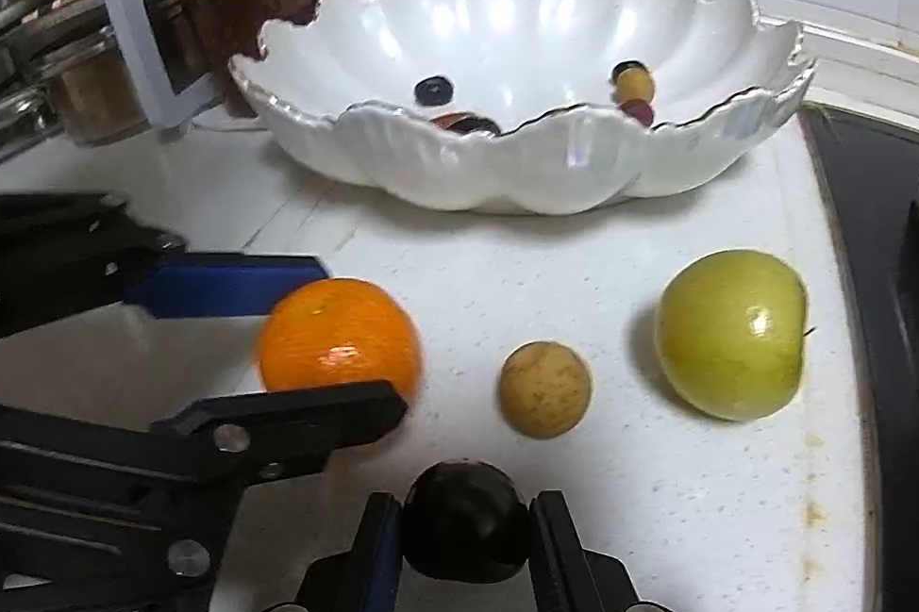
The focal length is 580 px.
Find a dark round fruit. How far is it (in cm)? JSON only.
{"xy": [468, 521], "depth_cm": 11.5}
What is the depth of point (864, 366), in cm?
16.9
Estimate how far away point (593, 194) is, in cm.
19.9
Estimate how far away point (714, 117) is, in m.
0.163
